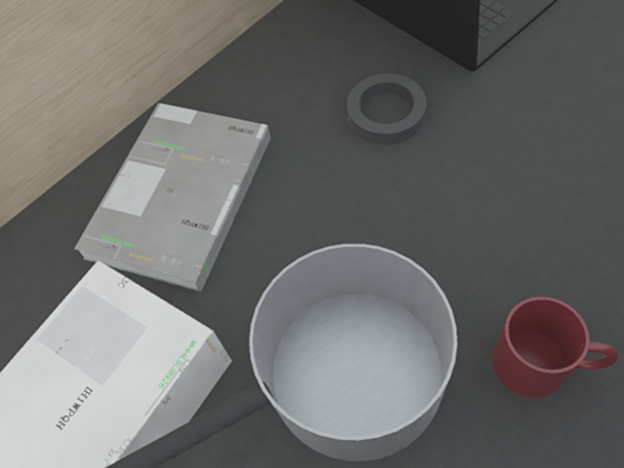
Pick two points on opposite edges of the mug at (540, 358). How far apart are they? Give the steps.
Real size ~ 10.9 cm
Edges: (510, 390), (581, 317)
Size in the image = sqrt((581 - 510)**2 + (390 - 317)**2) = 102 px
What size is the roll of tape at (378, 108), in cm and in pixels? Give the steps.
Real size ~ 10.8 cm
Edges: (347, 106), (425, 112)
Size in the image = sqrt((425 - 347)**2 + (112 - 106)**2) = 78 px
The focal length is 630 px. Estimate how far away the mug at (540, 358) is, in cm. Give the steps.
Distance = focal length * real size / size in the image = 630 * 10.9 / 102 = 67.3 cm
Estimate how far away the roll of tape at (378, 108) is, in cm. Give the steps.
Distance = focal length * real size / size in the image = 630 * 10.8 / 78 = 87.2 cm
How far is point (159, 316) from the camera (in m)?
0.66
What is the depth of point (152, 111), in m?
0.94
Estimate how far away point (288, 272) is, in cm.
65.4
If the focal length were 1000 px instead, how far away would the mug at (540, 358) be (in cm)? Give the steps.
Distance = focal length * real size / size in the image = 1000 * 10.9 / 102 = 106.9 cm
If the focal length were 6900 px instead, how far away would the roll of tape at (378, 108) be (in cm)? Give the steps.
Distance = focal length * real size / size in the image = 6900 * 10.8 / 78 = 955.4 cm
